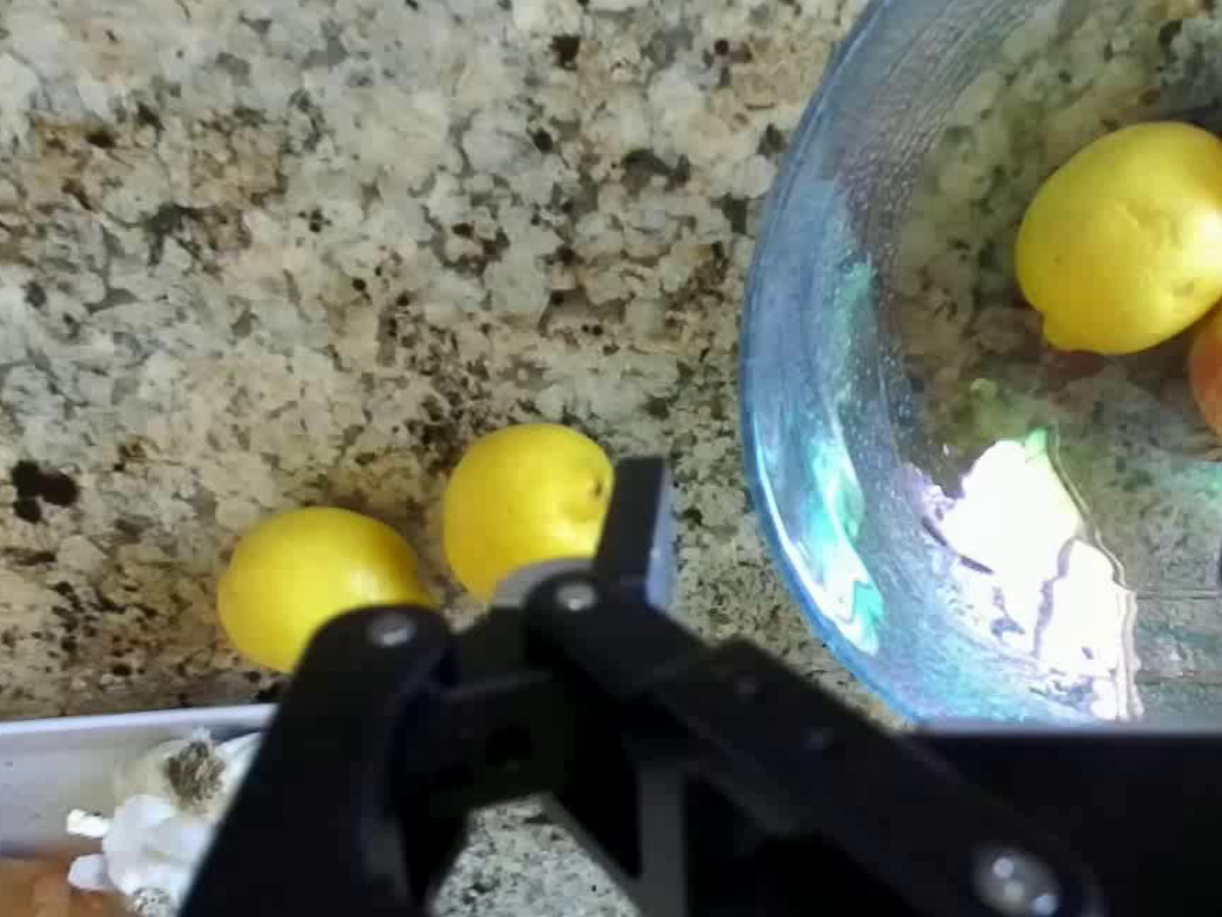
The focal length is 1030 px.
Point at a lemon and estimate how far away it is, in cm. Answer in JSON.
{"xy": [1139, 220], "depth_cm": 27.7}
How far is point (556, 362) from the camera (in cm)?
35.5
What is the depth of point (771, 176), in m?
0.327
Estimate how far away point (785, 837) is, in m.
0.080
